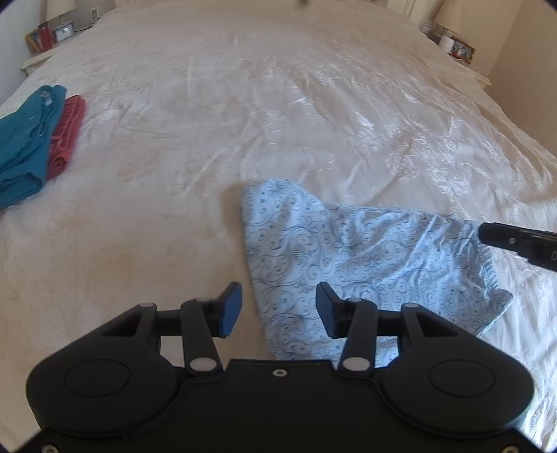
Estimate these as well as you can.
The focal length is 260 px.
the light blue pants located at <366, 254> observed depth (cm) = 23.1
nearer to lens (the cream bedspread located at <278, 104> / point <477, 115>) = cream bedspread located at <278, 104>
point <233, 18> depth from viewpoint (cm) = 65.0
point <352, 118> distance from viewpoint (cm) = 37.0
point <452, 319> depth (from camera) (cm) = 21.1
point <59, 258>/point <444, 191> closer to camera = point <59, 258>
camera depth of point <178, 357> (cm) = 16.9
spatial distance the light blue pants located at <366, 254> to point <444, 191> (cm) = 19.2
